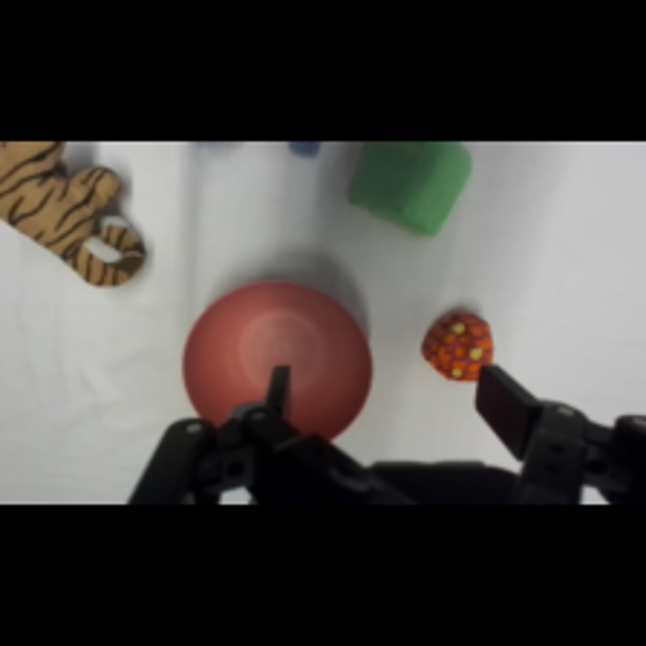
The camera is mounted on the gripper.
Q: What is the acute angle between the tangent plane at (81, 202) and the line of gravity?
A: 46 degrees
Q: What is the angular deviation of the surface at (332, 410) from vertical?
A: 27 degrees
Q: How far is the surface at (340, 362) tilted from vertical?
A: 40 degrees
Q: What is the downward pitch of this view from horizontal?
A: 75 degrees
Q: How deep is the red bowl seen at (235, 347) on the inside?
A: 5.4 centimeters
